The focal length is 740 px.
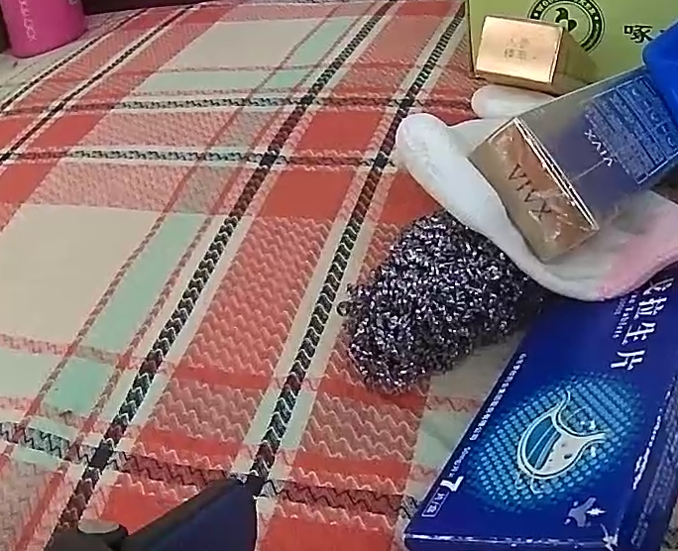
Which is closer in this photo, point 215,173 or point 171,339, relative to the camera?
point 171,339

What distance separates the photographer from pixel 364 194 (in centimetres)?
29.8

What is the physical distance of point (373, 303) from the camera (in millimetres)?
208

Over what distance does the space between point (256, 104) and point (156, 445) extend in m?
0.208

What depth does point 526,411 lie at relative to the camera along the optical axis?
0.168m

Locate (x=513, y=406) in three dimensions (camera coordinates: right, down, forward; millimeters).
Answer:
(42, 32, 172)

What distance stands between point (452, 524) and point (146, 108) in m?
0.307

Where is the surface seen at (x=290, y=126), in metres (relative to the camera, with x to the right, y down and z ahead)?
(-0.024, -0.070, 0.346)

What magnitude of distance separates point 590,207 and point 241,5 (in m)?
0.391

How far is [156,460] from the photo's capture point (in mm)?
210

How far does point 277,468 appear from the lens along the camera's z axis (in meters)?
0.201

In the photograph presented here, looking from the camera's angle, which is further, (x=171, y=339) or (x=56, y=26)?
(x=56, y=26)

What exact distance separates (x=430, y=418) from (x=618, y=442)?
7.2 centimetres

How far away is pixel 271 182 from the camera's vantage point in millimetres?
315

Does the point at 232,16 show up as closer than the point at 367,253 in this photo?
No

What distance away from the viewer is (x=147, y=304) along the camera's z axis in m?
0.265

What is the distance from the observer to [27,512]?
19.7 cm
